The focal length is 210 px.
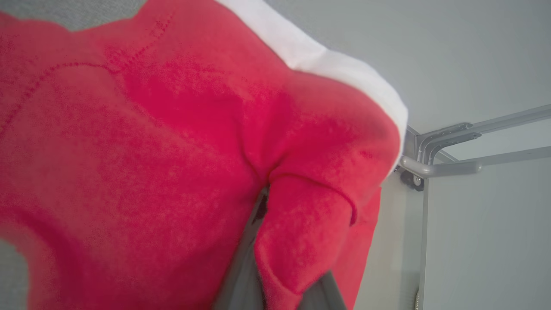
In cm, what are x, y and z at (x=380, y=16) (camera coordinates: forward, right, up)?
(41.3, 21.1, 31.3)

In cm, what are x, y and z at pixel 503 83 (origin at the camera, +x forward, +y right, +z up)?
(44.7, 51.2, 20.0)

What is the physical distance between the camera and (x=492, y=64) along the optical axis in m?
0.424

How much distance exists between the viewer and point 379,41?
1.489 feet

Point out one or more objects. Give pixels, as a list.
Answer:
- garment (151, 150)
- white band (326, 64)

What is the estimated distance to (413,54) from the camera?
0.455m

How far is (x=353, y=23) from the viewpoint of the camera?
1.423 ft

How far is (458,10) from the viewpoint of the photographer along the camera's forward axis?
0.364m

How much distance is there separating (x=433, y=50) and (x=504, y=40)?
121mm

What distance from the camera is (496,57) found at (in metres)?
0.411

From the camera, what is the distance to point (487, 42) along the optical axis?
0.393 meters

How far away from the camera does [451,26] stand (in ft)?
1.287
